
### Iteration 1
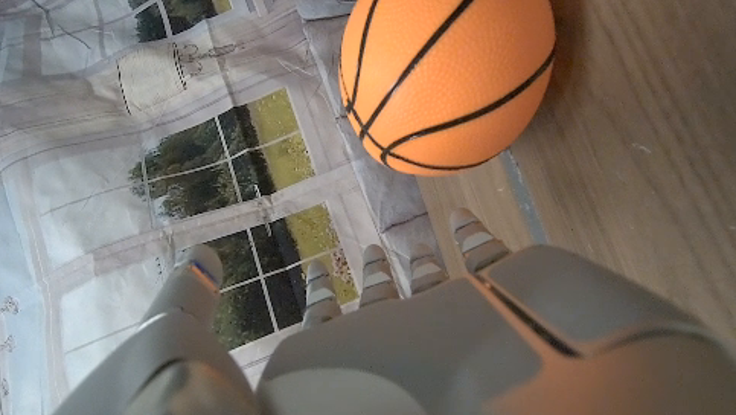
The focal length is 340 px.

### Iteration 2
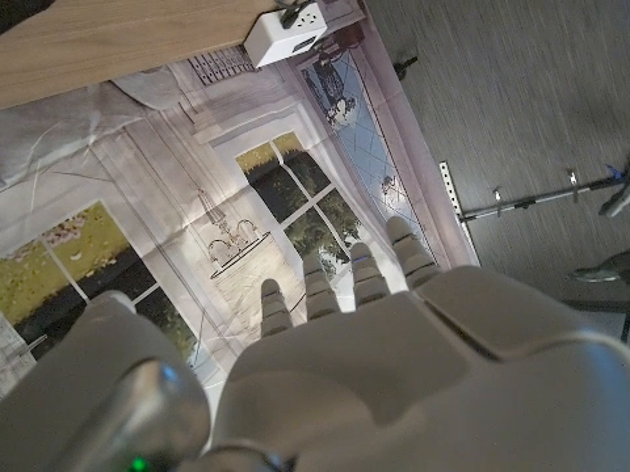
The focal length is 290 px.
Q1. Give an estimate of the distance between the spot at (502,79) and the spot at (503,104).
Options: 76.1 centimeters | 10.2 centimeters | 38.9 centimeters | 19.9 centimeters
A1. 10.2 centimeters

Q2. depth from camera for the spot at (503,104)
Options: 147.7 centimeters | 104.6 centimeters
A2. 147.7 centimeters

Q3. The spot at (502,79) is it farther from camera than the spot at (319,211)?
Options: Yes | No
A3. Yes

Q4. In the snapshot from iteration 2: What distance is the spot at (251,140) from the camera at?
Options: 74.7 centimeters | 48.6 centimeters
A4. 48.6 centimeters

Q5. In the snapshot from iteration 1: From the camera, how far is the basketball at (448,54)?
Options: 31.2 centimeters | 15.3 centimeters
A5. 15.3 centimeters

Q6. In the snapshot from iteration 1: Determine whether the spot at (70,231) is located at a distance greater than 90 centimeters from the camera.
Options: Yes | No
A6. No

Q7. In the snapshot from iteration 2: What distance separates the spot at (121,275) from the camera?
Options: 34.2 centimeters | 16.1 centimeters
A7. 34.2 centimeters

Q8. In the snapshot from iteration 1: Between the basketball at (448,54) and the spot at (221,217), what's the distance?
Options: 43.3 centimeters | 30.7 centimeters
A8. 43.3 centimeters

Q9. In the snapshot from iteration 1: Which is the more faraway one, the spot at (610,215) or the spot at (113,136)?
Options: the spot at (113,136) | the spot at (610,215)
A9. the spot at (113,136)

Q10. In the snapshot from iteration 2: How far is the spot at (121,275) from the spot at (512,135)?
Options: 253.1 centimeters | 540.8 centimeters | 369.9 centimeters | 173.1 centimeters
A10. 173.1 centimeters

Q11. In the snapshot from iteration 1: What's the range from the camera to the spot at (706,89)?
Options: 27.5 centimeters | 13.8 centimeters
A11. 13.8 centimeters

